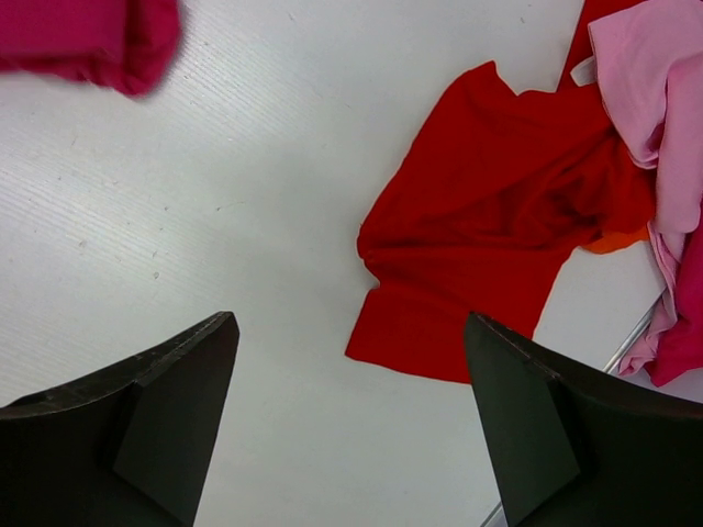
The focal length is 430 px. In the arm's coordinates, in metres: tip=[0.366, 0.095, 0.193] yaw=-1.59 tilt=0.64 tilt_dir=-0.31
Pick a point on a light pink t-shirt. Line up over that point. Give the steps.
Light pink t-shirt: at (648, 99)
Going straight down, the gripper lands at: (300, 229)
Error right in the picture ≈ 0.228 m
Error up in the picture ≈ 0.090 m
Picture right, in the arm's axes = (cos(yaw), sin(yaw)) = (cos(-1.59), sin(-1.59)) = (-0.019, -1.000)
Picture up, in the arm's axes = (-sin(yaw), cos(yaw)) = (1.000, -0.019)
Move = error right × picture right + error up × picture up = 0.228 × (-0.019, -1.000) + 0.090 × (1.000, -0.019) = (0.086, -0.230) m
New position = tip + move = (0.366, 0.095) + (0.086, -0.230) = (0.452, -0.135) m
Distance to move = √(0.086² + (-0.230)²) = 0.246 m
Already lined up (within 0.02 m)? 0.246 ≥ 0.02, so no
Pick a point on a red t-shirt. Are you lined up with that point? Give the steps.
Red t-shirt: at (494, 221)
Going straight down, the gripper lands at: (300, 229)
Error right in the picture ≈ 0.155 m
Error up in the picture ≈ 0.003 m
Picture right, in the arm's axes = (cos(yaw), sin(yaw)) = (cos(-1.59), sin(-1.59)) = (-0.019, -1.000)
Picture up, in the arm's axes = (-sin(yaw), cos(yaw)) = (1.000, -0.019)
Move = error right × picture right + error up × picture up = 0.155 × (-0.019, -1.000) + 0.003 × (1.000, -0.019) = (0.000, -0.155) m
New position = tip + move = (0.366, 0.095) + (0.000, -0.155) = (0.366, -0.060) m
Distance to move = √(0.000² + (-0.155)²) = 0.155 m
Lined up (within 0.02 m)? 0.155 ≥ 0.02, so no
